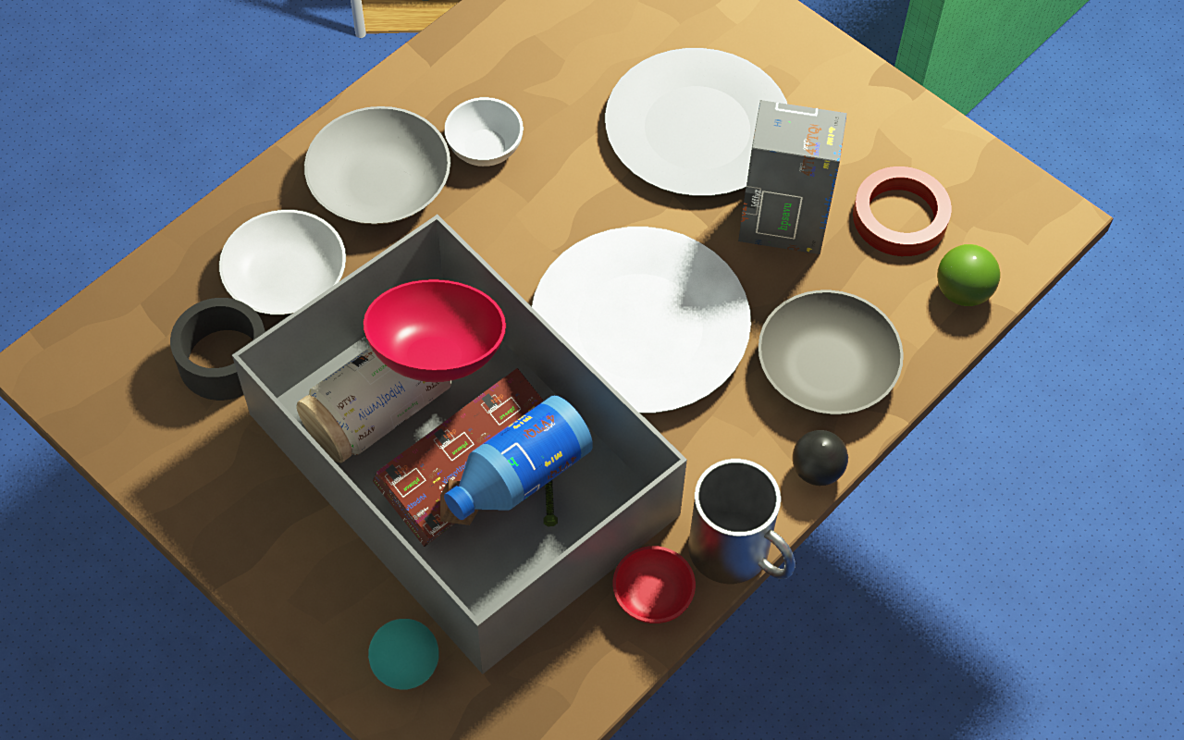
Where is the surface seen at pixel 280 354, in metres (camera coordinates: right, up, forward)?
(-0.316, 0.016, 1.870)

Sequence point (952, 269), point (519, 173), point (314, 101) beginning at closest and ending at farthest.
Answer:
point (952, 269)
point (519, 173)
point (314, 101)

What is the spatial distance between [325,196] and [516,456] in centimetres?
45.5

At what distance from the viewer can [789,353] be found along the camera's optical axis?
1.958m

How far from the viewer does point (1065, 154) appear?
2967mm

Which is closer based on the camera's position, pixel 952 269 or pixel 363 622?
pixel 363 622

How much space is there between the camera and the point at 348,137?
208.2 cm

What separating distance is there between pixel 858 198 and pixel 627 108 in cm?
28.8

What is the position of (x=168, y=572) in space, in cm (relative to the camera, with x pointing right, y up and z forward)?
(-59.2, -28.3, 257.4)

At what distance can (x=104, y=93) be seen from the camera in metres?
3.004

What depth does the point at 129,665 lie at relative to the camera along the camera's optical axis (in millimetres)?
2503

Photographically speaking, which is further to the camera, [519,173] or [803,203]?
[519,173]

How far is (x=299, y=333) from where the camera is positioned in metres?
1.866

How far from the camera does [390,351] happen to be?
1835 mm

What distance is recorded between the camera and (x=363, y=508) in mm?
1757

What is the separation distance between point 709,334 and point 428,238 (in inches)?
12.42

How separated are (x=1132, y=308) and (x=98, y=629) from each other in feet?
5.246

